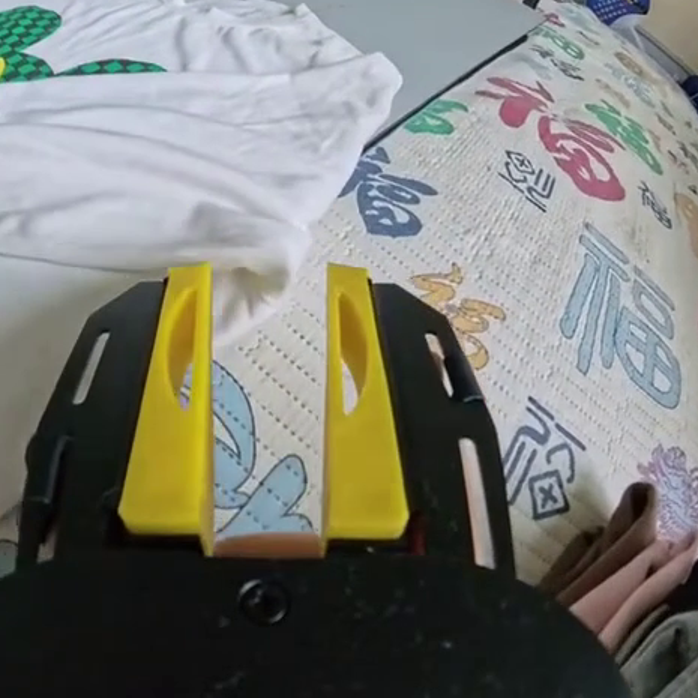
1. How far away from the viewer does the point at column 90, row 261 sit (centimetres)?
Looks like 22.5 cm.
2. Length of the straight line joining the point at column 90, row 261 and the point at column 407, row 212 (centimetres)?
Just about 24.5 cm.
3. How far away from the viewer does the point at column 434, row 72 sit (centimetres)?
The depth is 47.0 cm.
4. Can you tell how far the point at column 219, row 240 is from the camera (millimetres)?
255 mm from the camera.
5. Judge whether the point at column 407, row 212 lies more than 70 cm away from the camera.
No
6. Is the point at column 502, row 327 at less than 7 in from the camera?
No
